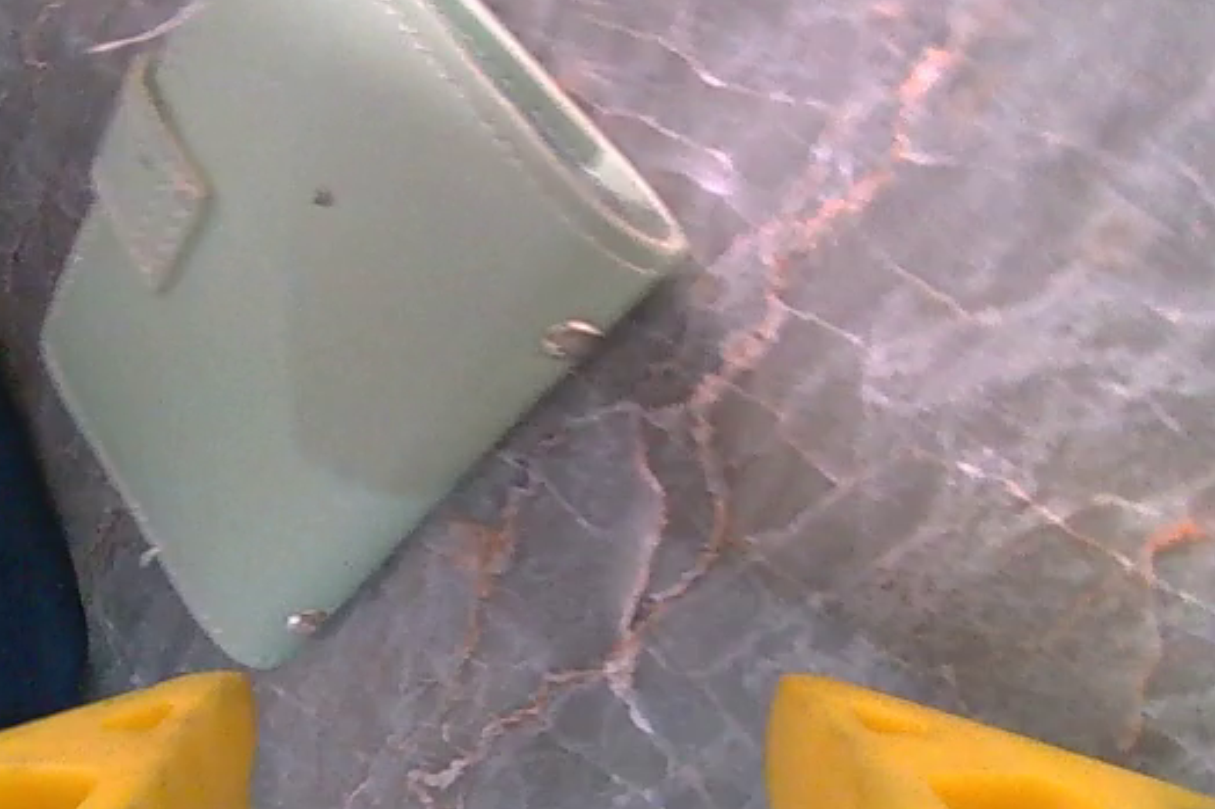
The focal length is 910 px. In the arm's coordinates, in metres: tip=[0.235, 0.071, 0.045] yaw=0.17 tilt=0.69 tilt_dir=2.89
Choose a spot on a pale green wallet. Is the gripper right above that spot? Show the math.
Pale green wallet: at (358, 235)
Spot straight below the gripper: (664, 604)
Error right in the picture ≈ -0.035 m
Error up in the picture ≈ 0.048 m
Picture right, in the arm's axes = (cos(yaw), sin(yaw)) = (cos(0.17), sin(0.17)) = (0.986, 0.169)
Picture up, in the arm's axes = (-sin(yaw), cos(yaw)) = (-0.169, 0.986)
Move = error right · picture right + error up · picture up = -0.035 · (0.986, 0.169) + 0.048 · (-0.169, 0.986) = (-0.043, 0.041) m
Target = tip + move = (0.235, 0.071) + (-0.043, 0.041) = (0.192, 0.112) m
Distance to move = √((-0.043)² + 0.041²) = 0.059 m
Lined up (within 0.02 m)? 0.059 ≥ 0.02, so no
